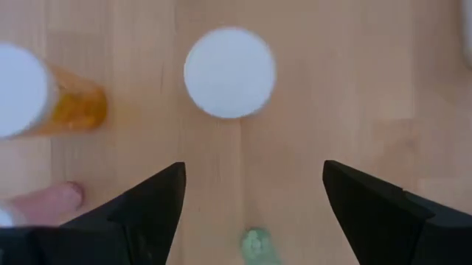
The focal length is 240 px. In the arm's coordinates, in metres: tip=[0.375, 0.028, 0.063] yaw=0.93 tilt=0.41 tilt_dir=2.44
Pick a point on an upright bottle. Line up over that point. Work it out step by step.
Upright bottle: at (229, 73)
Going straight down, the gripper lands at: (246, 160)
Gap right in the image ≈ -0.012 m
Gap up in the image ≈ 0.047 m
Image right, in the arm's axes = (cos(yaw), sin(yaw)) = (cos(0.93), sin(0.93)) = (0.598, 0.802)
Image up, in the arm's axes = (-sin(yaw), cos(yaw)) = (-0.802, 0.598)
Move = gap right × image right + gap up × image up = -0.012 × (0.598, 0.802) + 0.047 × (-0.802, 0.598) = (-0.045, 0.018) m
New position = tip + move = (0.375, 0.028) + (-0.045, 0.018) = (0.330, 0.046) m
Length of the move = √((-0.045)² + 0.018²) = 0.048 m
Lined up to begin with (within 0.02 m)? 0.048 ≥ 0.02, so no
